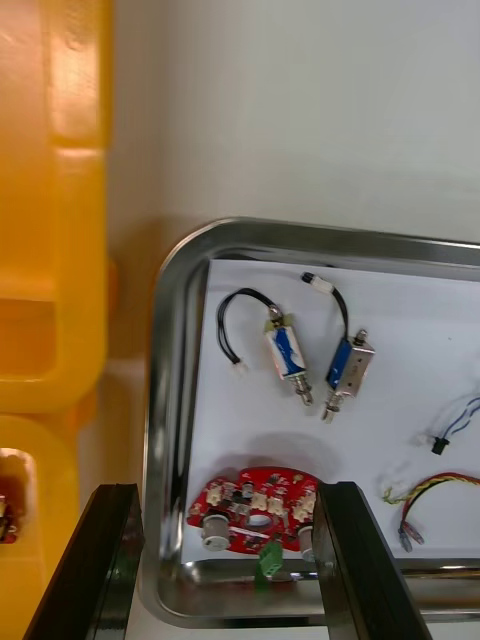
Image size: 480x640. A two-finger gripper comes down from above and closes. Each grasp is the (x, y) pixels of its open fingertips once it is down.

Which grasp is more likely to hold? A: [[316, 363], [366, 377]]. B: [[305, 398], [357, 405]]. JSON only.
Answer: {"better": "A", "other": "slips"}

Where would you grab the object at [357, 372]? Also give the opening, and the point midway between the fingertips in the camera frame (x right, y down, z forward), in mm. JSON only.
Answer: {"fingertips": [[318, 360], [370, 369]], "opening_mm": 32, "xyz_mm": [65, 31, 221]}

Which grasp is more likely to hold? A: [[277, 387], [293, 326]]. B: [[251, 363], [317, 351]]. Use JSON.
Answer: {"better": "B", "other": "finger_hits_object"}

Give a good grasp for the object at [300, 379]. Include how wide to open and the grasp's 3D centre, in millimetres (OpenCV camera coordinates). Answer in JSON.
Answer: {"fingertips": [[252, 365], [317, 345]], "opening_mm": 37, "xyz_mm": [30, 24, 215]}

